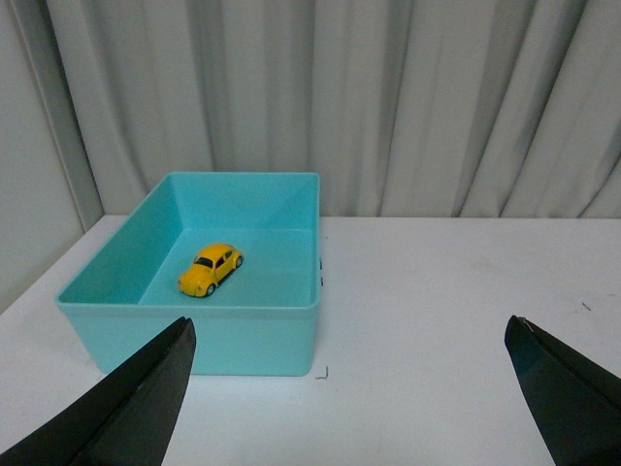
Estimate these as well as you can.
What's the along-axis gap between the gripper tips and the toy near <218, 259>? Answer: approximately 34.0 cm
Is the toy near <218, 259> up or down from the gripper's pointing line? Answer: down
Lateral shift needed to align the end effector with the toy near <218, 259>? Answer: left by 12.5 cm
